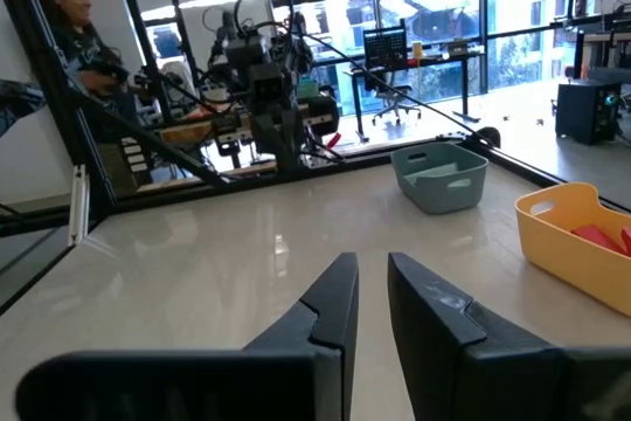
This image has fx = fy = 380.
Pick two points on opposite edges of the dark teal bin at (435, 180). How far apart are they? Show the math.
True size ≈ 12.7 cm
Edge pixels: (397, 178), (484, 178)
Apparent size = 484 - 397 = 87 px
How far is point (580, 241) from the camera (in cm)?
30.7
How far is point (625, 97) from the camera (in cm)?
308.1
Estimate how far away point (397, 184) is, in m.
0.647
